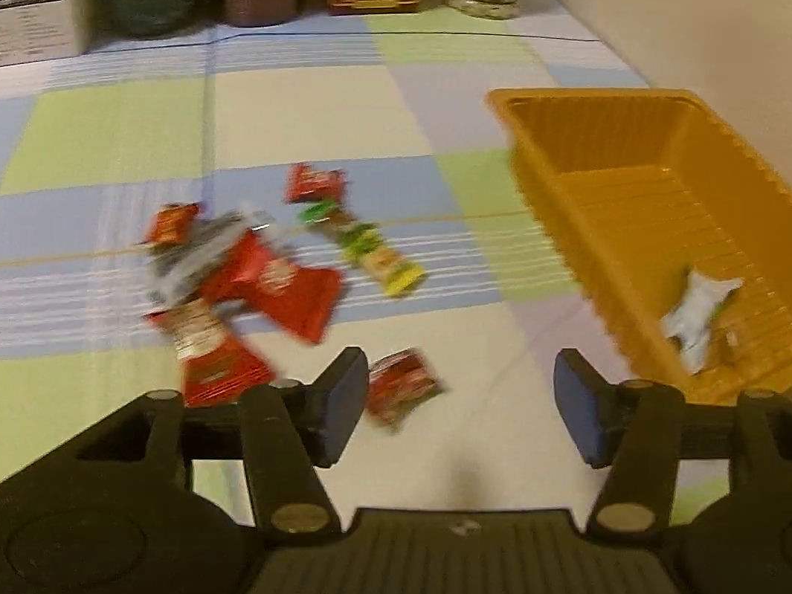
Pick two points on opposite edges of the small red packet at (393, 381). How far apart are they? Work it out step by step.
Physical size ≈ 3.2 cm
Opposite edges: (376, 361), (415, 408)
Size in the image = sqrt((415 - 376)^2 + (408 - 361)^2) = 61 px
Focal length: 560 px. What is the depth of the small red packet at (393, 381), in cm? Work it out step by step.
Depth = focal length * physical size / size in the image = 560 * 3.2 / 61 = 29.4 cm
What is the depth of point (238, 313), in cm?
29.3
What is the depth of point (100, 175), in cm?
34.8
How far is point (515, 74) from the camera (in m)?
0.55
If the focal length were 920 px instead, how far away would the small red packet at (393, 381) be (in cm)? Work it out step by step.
Depth = focal length * physical size / size in the image = 920 * 3.2 / 61 = 48.3 cm
